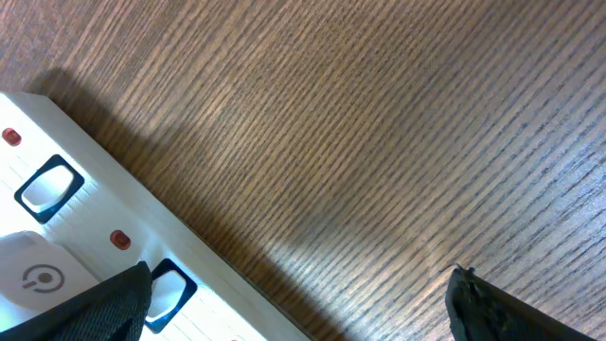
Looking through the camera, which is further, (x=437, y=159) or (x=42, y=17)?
(x=42, y=17)

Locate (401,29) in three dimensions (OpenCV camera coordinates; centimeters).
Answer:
(3.3, -4.6, 10.1)

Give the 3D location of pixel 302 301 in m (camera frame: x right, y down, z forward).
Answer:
(0.001, 0.050, 0.117)

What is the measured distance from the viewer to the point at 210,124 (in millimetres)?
117

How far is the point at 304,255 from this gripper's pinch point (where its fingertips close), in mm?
20

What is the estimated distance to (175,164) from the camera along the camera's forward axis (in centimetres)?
12.1

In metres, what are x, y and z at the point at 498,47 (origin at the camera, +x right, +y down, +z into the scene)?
(0.062, -0.038, 0.095)

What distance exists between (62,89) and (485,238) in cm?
17.3

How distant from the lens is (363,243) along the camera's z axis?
110mm

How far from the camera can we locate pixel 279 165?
11.3 cm

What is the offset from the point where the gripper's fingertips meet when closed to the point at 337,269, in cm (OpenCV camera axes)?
(1.4, 0.2, 1.8)

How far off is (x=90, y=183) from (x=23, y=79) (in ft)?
0.228

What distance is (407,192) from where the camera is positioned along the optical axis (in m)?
0.106

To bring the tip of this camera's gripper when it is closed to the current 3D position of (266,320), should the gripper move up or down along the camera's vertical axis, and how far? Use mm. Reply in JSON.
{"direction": "down", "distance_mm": 19}

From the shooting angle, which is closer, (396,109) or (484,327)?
(484,327)

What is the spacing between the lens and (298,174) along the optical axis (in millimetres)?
112

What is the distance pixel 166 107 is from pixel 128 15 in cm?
3.9

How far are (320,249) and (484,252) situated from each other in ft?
0.182

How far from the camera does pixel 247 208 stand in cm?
11.7

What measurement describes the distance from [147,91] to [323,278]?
3.91 inches

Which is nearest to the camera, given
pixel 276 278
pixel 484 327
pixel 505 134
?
pixel 484 327

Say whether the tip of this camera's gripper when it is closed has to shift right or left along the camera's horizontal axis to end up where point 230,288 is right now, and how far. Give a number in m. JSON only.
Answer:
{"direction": "left", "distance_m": 0.024}

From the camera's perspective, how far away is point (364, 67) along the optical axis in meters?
0.104

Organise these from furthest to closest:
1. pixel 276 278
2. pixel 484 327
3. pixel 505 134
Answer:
pixel 276 278, pixel 505 134, pixel 484 327

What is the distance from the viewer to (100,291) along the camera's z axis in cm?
7.3

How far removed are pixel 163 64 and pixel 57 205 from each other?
6.2 cm
